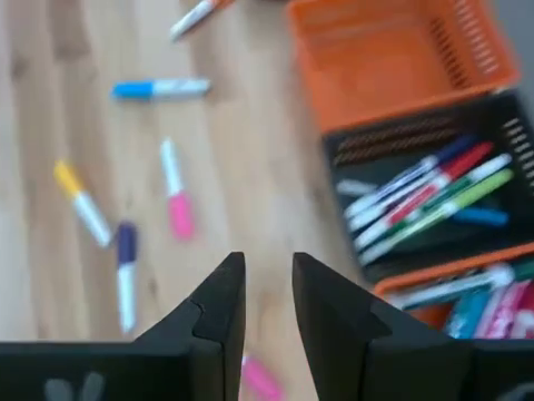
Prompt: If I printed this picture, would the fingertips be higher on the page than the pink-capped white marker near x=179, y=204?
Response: No.

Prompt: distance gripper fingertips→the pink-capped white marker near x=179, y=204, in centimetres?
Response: 20.5 centimetres away.

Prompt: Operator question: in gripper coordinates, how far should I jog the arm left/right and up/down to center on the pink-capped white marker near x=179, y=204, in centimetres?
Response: Go 5.6 centimetres to the left and 5.3 centimetres down.

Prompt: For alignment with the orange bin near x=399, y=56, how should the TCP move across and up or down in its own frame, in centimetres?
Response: Aligning the claw with the orange bin near x=399, y=56 in the end effector's frame takes 14.2 centimetres to the right and 6.5 centimetres up.

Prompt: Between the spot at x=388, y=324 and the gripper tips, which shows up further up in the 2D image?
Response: The gripper tips are further up in the 2D image.

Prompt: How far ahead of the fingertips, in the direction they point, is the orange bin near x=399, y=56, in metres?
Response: 0.261 metres more.

